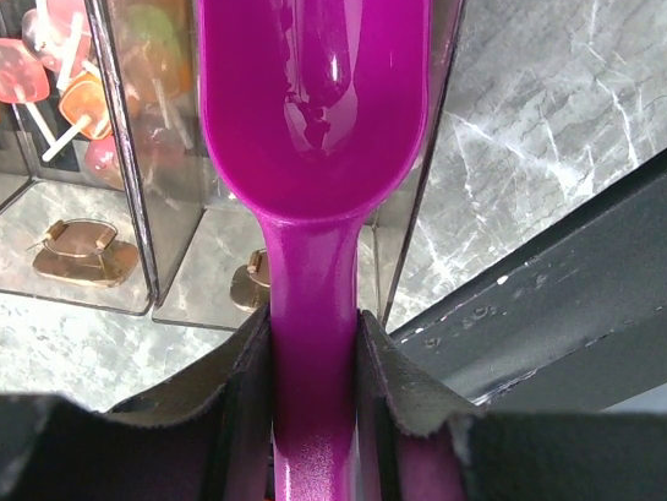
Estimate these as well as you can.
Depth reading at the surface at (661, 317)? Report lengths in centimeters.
22.0
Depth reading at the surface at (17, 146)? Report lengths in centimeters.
20.2
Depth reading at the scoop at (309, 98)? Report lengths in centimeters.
11.2
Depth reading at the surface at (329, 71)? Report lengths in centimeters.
11.0
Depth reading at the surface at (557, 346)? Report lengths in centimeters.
24.0
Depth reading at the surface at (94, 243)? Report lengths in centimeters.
20.2
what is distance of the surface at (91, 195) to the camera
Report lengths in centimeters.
21.6
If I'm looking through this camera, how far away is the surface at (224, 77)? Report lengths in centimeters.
11.0
